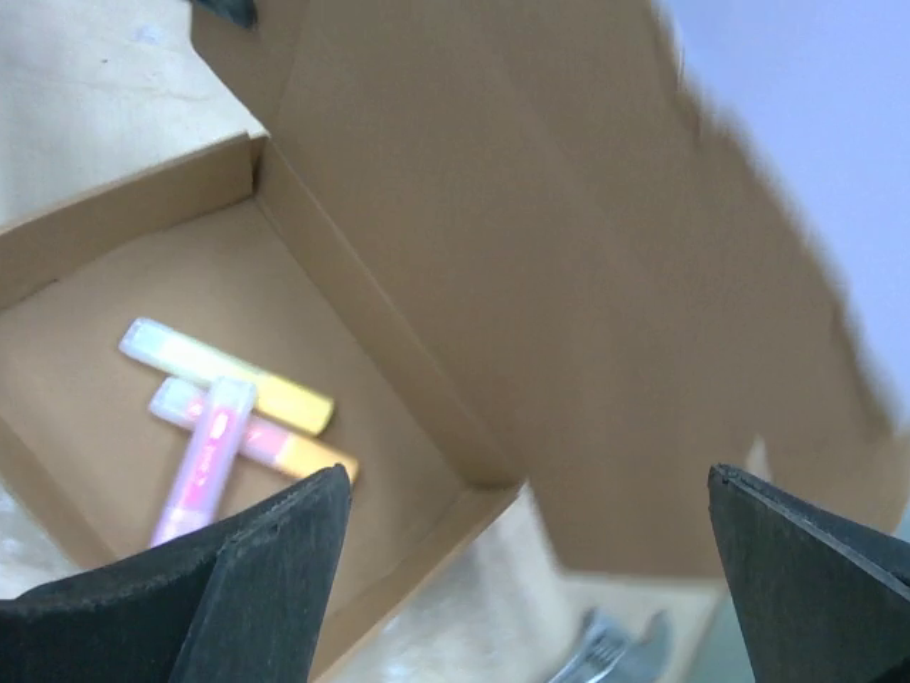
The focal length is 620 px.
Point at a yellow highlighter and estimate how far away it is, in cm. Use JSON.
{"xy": [155, 345], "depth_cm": 35.9}
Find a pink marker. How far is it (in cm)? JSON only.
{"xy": [218, 434], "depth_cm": 34.5}
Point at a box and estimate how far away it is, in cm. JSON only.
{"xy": [506, 256], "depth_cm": 25.8}
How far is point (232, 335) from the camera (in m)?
0.396
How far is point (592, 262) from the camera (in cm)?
22.5
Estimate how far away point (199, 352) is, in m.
0.364
